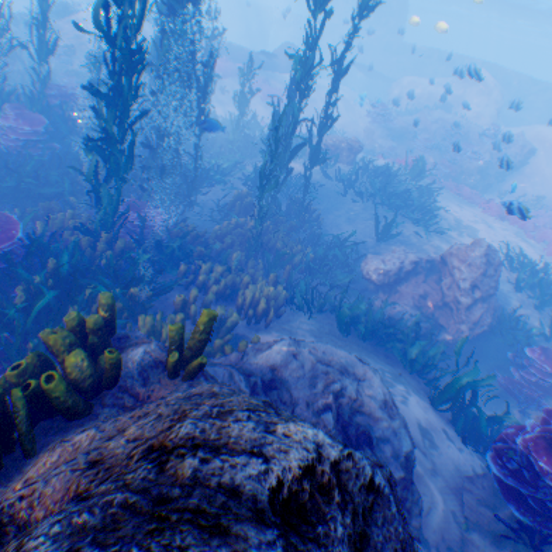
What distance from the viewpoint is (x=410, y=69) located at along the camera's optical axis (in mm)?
36230

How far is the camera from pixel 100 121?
26.8ft

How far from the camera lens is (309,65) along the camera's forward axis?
1022cm

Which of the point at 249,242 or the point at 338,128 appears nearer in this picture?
the point at 249,242

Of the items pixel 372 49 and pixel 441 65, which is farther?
pixel 372 49

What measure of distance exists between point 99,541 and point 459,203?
19651 mm

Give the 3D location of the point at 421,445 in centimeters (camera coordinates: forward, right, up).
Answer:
(664, 210, -236)

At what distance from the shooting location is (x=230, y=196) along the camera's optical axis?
1401cm

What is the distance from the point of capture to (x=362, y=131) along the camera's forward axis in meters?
26.9

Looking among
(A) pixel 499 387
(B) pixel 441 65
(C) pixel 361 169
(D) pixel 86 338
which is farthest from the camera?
(B) pixel 441 65

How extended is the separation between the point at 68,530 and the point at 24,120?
13135mm

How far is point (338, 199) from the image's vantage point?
15.4 m

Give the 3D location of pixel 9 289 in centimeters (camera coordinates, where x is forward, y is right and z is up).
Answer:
(771, -428, -15)

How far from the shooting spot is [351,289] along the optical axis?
480 inches

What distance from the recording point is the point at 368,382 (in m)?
6.53

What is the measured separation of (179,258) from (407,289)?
601 cm

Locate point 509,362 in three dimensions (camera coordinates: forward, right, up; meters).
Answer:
(10.60, 5.52, -1.98)

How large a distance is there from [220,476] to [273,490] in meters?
0.16

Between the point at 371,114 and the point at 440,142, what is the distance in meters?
4.06

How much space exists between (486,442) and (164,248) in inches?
298

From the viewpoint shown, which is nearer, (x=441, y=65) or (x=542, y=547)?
(x=542, y=547)

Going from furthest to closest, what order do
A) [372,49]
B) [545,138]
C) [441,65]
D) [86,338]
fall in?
1. [372,49]
2. [441,65]
3. [545,138]
4. [86,338]

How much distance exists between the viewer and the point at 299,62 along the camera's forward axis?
10095 millimetres
